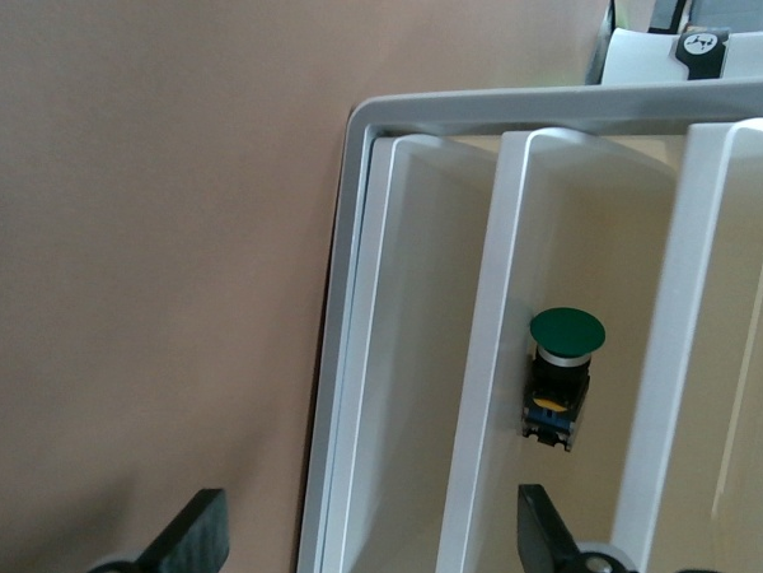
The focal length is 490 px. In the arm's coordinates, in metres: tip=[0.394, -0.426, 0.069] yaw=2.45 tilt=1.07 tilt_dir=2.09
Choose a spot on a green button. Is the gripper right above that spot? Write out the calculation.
Green button: at (565, 369)
Spot straight below the gripper: (219, 430)
Offset right in the picture ≈ 0.132 m
Offset up in the picture ≈ -0.010 m (measured in the arm's xy plane; from this camera angle, the point appears above the landing spot)
Picture right, in the arm's axes = (cos(yaw), sin(yaw)) = (cos(2.45), sin(2.45)) = (-0.770, 0.638)
Picture up, in the arm's axes = (-sin(yaw), cos(yaw)) = (-0.638, -0.770)
Move = offset right × picture right + offset up × picture up = 0.132 × (-0.770, 0.638) + (-0.010) × (-0.638, -0.770) = (-0.095, 0.092) m
New position = tip + move = (0.394, -0.426) + (-0.095, 0.092) = (0.299, -0.334) m
Length of the move = √((-0.095)² + 0.092²) = 0.132 m
Lined up (within 0.02 m)? 0.132 ≥ 0.02, so no
